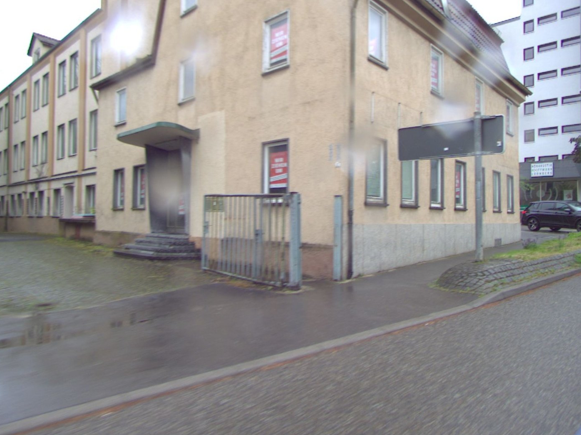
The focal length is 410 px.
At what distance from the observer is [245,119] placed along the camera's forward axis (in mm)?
10739

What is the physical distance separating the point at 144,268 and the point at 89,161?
1335cm

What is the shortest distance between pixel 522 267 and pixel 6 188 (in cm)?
3568

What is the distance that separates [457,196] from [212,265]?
26.1 ft

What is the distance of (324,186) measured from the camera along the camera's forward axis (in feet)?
29.6

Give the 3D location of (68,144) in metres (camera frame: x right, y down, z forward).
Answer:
(-12.66, -4.00, 23.09)

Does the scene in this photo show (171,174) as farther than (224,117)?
Yes

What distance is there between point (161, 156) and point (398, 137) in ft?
26.7

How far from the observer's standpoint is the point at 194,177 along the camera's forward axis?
1227 cm

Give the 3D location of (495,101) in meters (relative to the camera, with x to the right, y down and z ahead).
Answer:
(7.77, -4.25, 15.75)

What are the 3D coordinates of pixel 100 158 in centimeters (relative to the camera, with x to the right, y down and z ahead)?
(-784, -234, 1681)

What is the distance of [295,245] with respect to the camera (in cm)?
939

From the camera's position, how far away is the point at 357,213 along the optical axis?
8942 mm

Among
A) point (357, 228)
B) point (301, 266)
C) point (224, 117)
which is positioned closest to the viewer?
point (301, 266)

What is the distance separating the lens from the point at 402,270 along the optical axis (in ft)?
32.4

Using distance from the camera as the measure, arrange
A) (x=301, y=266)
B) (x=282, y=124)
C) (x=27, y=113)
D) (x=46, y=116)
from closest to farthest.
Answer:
(x=301, y=266) < (x=282, y=124) < (x=46, y=116) < (x=27, y=113)

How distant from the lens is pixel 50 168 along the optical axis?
24.7m

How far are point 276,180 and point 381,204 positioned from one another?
8.49ft

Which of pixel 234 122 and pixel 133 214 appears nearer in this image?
pixel 234 122

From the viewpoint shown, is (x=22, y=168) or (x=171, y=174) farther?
(x=22, y=168)

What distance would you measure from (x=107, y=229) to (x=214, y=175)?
279 inches

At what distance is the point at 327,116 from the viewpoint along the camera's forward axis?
8922mm

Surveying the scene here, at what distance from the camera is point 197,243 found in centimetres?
1191
